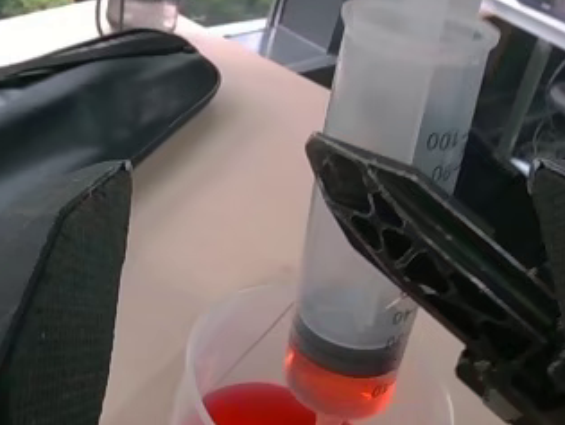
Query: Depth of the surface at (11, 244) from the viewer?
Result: 2.8 in
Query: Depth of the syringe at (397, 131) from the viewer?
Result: 6.6 in
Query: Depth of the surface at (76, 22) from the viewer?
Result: 23.9 in
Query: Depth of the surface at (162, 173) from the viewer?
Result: 17.9 in
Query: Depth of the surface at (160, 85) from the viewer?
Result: 19.7 in
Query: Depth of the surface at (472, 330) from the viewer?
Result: 6.1 in
